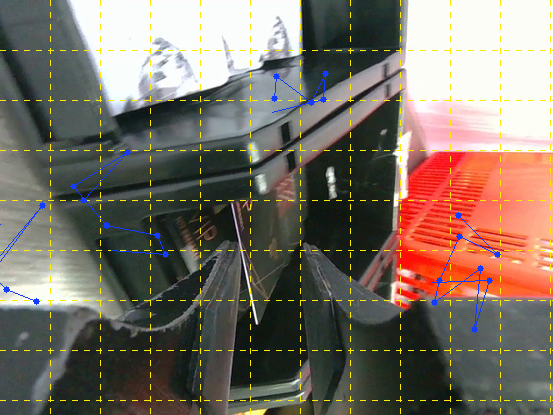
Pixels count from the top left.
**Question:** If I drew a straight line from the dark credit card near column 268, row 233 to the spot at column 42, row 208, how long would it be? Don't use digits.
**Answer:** eleven centimetres

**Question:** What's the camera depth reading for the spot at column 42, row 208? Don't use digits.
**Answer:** thirteen centimetres

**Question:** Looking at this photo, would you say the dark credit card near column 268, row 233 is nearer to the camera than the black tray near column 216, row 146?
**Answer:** no

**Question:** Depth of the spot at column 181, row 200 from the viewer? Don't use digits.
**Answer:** ten centimetres

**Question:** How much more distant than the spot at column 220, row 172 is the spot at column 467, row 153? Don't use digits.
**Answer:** forty-seven centimetres

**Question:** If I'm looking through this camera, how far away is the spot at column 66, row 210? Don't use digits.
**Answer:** ten centimetres

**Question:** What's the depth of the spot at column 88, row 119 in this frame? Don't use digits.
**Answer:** nine centimetres

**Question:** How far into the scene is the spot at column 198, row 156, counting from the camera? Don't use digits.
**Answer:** ten centimetres

